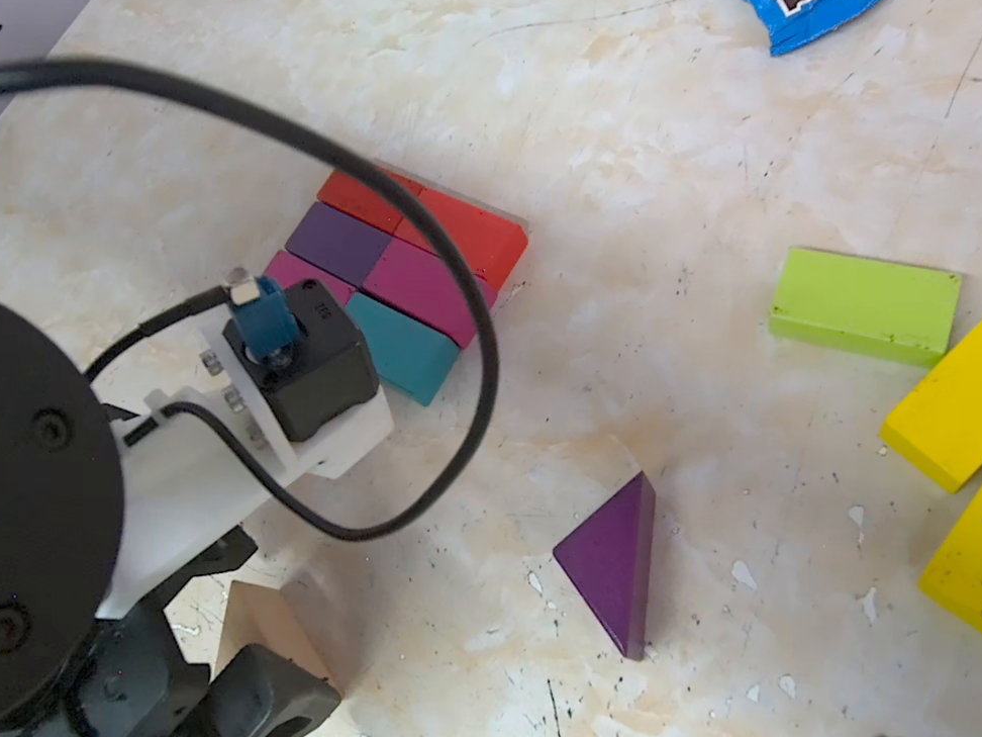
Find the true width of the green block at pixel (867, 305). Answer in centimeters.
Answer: I'd estimate 3.4cm.
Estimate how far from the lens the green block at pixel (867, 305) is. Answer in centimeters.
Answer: 24.8cm.
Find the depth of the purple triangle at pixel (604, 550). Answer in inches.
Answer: That's 9.1in.
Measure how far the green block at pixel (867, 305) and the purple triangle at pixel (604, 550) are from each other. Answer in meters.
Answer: approx 0.127m
